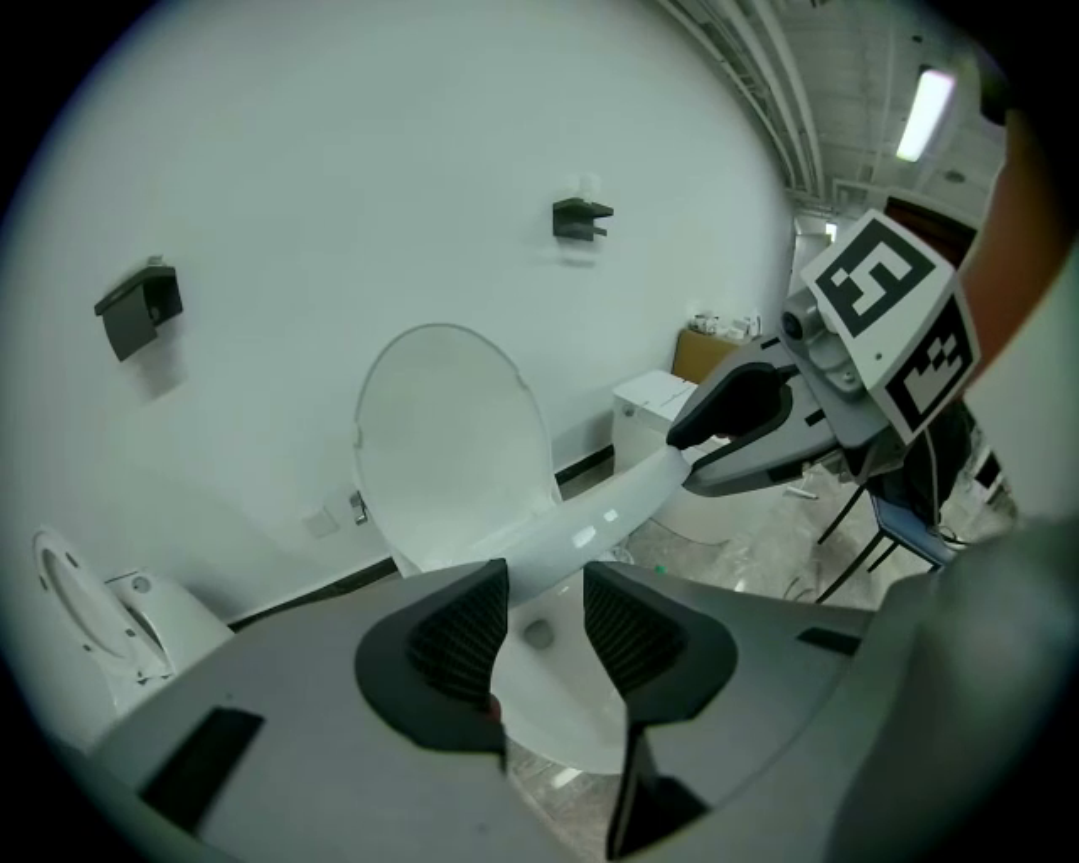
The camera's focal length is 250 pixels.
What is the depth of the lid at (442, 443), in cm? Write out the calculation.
Physical size ≈ 33.1 cm
Edges: (359, 485), (533, 398)
Size in the image = √((533 − 359)² + (485 − 398)²) = 195 px
Distance from the camera = focal length × physical size / size in the image = 250 × 33.1 / 195 = 42.4 cm
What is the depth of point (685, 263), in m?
1.063
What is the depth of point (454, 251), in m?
0.529
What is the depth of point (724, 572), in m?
0.780
